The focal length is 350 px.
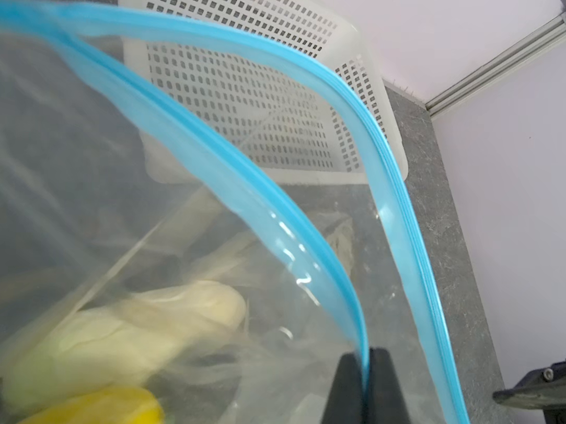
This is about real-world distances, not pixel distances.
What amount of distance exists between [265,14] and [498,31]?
53.5 cm

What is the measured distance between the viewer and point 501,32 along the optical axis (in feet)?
2.17

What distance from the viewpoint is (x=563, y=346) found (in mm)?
611

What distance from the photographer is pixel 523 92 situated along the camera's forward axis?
0.69 m

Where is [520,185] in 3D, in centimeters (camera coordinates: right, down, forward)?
(52.2, -5.1, 68.9)

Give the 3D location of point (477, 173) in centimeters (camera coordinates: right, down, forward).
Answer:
(46.4, -8.4, 76.8)

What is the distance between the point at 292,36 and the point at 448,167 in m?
0.54

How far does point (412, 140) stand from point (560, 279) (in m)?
0.40

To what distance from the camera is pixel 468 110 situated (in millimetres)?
797

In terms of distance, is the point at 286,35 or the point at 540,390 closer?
the point at 540,390

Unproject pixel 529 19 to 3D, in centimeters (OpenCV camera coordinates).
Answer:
(52.2, -38.4, 63.0)

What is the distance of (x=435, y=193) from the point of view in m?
0.72

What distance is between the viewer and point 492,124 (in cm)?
74.6

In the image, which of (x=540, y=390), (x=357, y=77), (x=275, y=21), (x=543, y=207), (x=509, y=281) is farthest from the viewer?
(x=509, y=281)

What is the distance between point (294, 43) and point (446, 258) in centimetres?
46.9

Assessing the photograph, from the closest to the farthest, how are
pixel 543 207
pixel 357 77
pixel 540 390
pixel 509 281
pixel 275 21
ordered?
pixel 540 390 → pixel 275 21 → pixel 357 77 → pixel 543 207 → pixel 509 281

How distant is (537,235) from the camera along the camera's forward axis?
0.66 m

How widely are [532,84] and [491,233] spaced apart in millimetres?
331

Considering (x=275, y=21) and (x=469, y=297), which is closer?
(x=275, y=21)

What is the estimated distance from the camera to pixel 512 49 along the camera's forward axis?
0.70m

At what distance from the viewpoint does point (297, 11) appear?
0.48 meters

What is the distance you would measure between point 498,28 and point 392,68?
24.2 cm
